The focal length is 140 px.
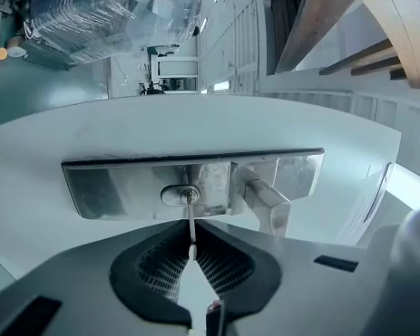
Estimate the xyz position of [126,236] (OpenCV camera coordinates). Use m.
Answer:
(-0.052, 0.045, 0.074)

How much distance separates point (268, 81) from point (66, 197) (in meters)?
2.287

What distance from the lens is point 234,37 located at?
2.170 m

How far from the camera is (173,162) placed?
0.418ft

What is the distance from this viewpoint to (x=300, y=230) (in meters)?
0.265

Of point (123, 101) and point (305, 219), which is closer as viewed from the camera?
point (123, 101)

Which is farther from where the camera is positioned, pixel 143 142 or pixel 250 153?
pixel 250 153

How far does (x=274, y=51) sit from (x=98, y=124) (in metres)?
2.286

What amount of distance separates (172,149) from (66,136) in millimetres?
114

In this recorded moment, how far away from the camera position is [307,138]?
0.174 meters

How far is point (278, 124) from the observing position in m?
0.151

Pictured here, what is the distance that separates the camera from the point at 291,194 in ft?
0.628

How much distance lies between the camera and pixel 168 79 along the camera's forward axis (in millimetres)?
4400

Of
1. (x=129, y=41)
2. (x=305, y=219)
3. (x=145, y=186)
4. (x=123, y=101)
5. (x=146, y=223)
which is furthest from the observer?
(x=129, y=41)

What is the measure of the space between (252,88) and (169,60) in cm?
401.9

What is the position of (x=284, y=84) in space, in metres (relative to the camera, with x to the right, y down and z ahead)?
(0.966, -1.028, 1.460)

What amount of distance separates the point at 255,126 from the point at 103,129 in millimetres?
156

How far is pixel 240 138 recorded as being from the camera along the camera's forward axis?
14.4cm

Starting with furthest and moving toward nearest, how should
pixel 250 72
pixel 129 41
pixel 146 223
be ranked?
pixel 250 72 → pixel 129 41 → pixel 146 223

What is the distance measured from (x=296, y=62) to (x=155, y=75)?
462.5 centimetres

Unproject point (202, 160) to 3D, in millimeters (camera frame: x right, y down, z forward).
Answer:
(-7, -7, 135)

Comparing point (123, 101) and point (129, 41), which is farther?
point (129, 41)

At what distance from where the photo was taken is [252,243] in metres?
0.076
